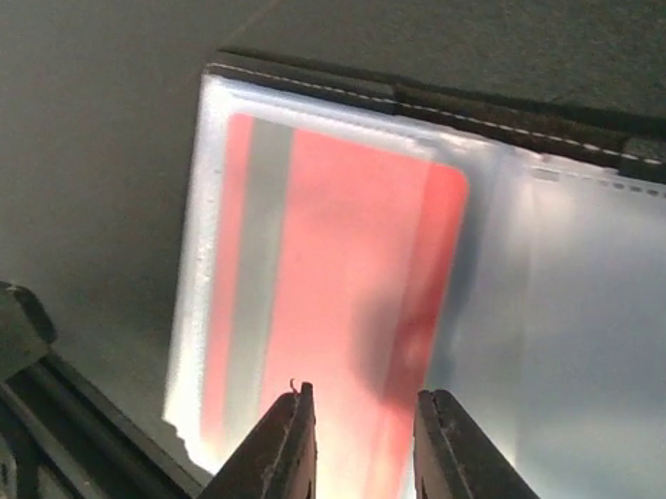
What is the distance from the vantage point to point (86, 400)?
0.226 m

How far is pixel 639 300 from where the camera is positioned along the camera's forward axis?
0.077 m

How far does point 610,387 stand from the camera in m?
0.081

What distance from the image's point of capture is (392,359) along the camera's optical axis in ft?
0.342

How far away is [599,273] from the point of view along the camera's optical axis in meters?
0.080

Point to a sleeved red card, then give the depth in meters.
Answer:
[342,296], 0.108 meters

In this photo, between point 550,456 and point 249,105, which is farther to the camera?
point 249,105

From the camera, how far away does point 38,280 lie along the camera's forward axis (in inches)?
8.85

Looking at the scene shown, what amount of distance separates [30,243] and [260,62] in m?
0.146

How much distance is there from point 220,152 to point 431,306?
2.22 inches

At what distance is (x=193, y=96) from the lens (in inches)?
5.68

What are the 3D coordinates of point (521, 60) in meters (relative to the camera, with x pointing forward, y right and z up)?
(0.090, 0.031, 0.031)

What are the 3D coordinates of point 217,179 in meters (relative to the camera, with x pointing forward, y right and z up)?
(0.123, -0.025, 0.015)

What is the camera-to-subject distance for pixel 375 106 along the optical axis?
104 mm

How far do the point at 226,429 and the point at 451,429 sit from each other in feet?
0.242

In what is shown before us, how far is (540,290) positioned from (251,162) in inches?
2.45

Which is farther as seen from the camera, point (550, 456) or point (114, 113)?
point (114, 113)

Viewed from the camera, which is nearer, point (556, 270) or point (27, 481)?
point (556, 270)
